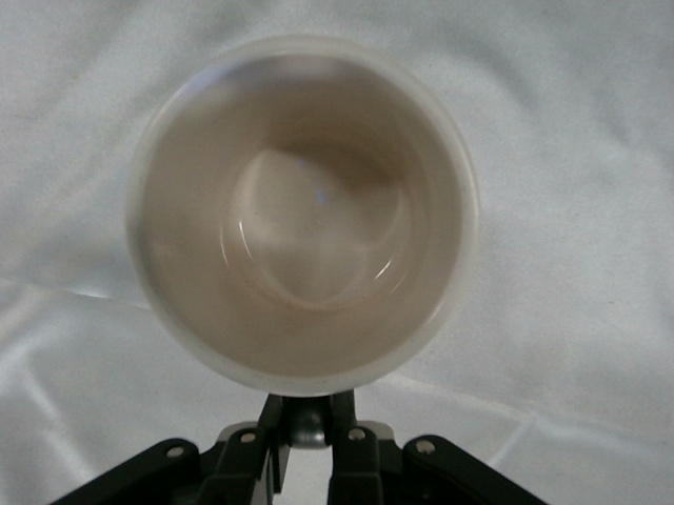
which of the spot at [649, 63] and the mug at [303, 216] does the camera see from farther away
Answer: spot at [649, 63]
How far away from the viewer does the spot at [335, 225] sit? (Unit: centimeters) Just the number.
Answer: 18.4
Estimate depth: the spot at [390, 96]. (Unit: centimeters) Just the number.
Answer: 15.2
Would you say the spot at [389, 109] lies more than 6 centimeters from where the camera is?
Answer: yes
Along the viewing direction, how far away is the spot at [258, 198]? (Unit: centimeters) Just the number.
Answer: 18.2
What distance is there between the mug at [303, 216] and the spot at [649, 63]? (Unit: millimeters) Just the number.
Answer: 201
